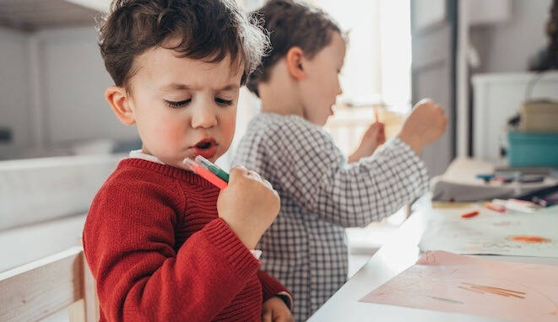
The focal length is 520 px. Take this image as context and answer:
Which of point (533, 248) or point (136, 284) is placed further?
point (533, 248)

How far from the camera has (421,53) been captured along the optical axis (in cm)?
249

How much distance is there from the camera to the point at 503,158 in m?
2.13

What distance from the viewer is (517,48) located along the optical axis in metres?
2.54

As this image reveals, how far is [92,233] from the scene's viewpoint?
20.4 inches

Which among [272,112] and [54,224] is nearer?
[272,112]

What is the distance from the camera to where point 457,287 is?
20.6 inches

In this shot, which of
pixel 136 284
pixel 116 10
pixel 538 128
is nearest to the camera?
pixel 136 284

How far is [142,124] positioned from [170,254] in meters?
0.15

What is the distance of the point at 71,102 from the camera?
6.21 feet

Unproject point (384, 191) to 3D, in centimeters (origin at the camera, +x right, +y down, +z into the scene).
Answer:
(18, 5, 87)

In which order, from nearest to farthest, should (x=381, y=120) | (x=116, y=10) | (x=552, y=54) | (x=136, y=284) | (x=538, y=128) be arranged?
1. (x=136, y=284)
2. (x=116, y=10)
3. (x=381, y=120)
4. (x=538, y=128)
5. (x=552, y=54)

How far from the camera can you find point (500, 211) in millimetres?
964

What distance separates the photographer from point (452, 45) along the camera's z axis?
2270 mm

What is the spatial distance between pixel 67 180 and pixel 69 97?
0.64 meters

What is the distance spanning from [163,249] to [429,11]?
216cm

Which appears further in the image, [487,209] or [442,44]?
[442,44]

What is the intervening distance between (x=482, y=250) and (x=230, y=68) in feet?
1.29

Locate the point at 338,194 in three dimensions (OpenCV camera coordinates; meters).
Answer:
(0.10, 0.05, 0.85)

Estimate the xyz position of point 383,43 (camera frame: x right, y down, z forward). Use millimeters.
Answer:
(820, -923, 4113)

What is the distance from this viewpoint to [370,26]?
13.4ft

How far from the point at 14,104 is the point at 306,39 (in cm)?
125

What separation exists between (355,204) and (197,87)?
395 mm
